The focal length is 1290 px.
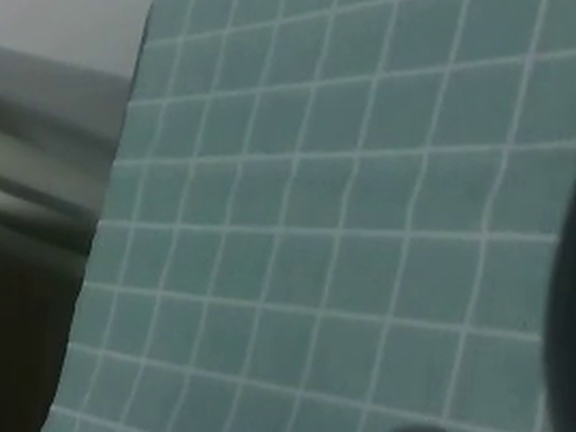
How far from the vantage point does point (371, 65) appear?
2.087 ft

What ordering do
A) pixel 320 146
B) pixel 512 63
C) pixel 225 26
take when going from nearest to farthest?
1. pixel 512 63
2. pixel 320 146
3. pixel 225 26

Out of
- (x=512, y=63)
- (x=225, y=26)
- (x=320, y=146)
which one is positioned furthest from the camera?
(x=225, y=26)

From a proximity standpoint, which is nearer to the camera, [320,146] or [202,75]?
[320,146]

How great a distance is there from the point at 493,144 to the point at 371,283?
0.273ft

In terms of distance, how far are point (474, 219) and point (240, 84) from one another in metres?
0.206

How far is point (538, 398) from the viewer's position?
502 millimetres

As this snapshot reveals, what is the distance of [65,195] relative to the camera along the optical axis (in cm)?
117.8

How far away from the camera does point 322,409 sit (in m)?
0.589

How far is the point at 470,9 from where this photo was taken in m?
0.596

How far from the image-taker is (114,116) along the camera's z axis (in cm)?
117.6

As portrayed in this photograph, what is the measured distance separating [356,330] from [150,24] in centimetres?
31.2

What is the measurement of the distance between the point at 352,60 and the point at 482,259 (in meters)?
0.149

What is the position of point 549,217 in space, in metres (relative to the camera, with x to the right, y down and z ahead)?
(0.103, 0.001, 0.526)

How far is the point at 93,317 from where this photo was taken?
0.763 m

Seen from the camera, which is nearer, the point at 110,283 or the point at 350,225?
the point at 350,225

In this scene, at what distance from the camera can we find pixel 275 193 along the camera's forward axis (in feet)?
2.182

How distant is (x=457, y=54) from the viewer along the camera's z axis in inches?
23.37

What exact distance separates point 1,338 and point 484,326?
3.796ft

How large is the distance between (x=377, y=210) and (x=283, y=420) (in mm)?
108

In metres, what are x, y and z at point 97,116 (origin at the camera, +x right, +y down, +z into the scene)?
(-0.176, -0.093, 1.190)

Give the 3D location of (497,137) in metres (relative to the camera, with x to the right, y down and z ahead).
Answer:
(0.088, -0.033, 0.560)

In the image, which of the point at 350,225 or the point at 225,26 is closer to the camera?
the point at 350,225
